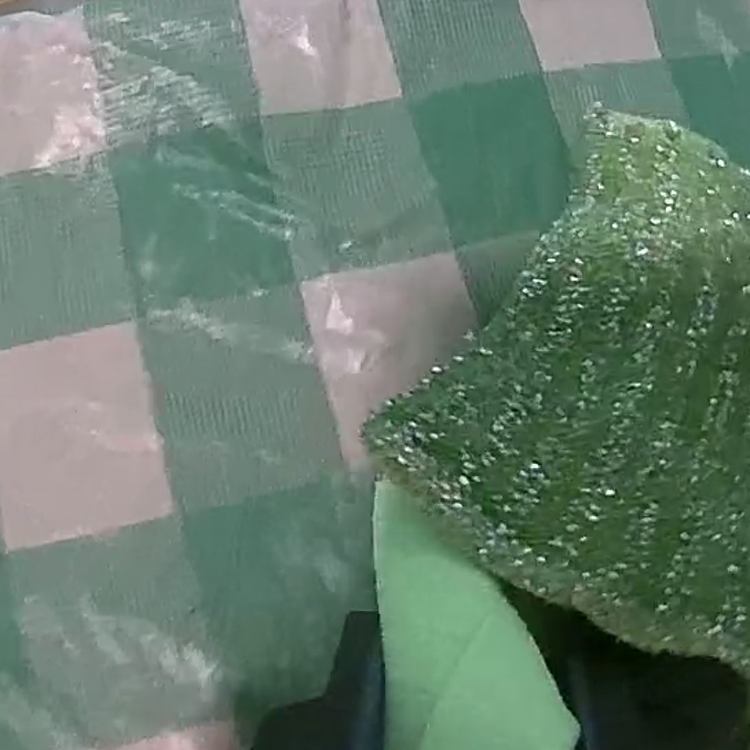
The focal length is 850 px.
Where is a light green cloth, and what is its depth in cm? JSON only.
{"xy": [476, 736], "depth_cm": 9.3}
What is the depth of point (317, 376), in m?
0.142
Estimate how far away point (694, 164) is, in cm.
15.2
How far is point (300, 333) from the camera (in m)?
0.143
